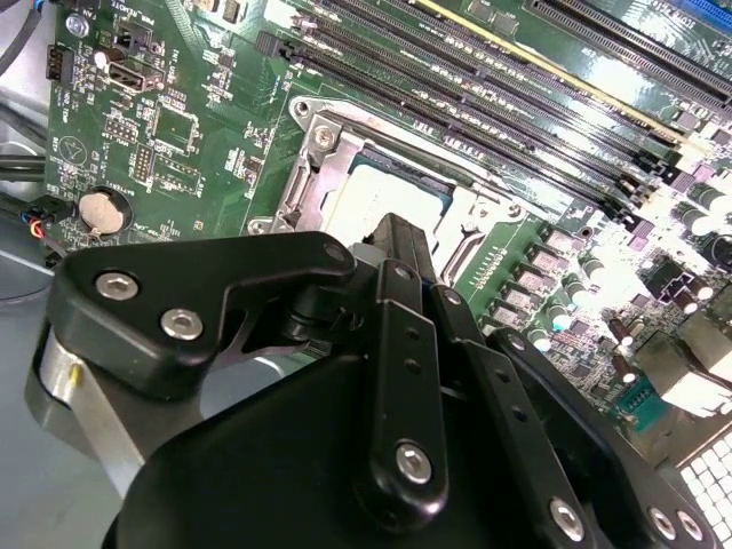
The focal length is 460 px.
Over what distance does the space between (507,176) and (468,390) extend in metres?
0.113

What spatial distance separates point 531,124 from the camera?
168mm

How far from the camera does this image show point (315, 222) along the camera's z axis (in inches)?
7.52

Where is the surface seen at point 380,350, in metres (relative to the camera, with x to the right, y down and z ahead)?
(0.003, 0.015, 0.084)

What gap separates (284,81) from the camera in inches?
6.77

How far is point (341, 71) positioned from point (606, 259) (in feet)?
0.443

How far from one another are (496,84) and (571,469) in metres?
0.129

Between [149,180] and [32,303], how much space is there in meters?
0.077

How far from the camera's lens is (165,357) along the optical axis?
6.7cm

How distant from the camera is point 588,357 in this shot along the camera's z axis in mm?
220

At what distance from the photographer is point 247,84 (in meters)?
0.174

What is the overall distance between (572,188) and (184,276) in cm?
15.4

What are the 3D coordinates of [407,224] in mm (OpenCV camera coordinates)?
(15, -16, 157)

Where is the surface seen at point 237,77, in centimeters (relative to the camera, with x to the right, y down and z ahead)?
(-4.9, -7.4, 17.3)

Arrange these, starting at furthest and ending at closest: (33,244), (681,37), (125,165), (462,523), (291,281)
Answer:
(33,244)
(125,165)
(681,37)
(291,281)
(462,523)

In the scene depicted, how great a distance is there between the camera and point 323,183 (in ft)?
0.599

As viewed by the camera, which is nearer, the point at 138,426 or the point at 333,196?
the point at 138,426

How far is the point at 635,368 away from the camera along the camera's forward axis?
0.219 meters

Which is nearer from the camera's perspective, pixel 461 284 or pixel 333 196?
pixel 333 196

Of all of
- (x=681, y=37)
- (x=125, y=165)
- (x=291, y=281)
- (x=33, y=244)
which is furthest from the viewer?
(x=33, y=244)

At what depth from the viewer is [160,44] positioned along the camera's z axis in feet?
0.557

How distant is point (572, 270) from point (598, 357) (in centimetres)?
5.2
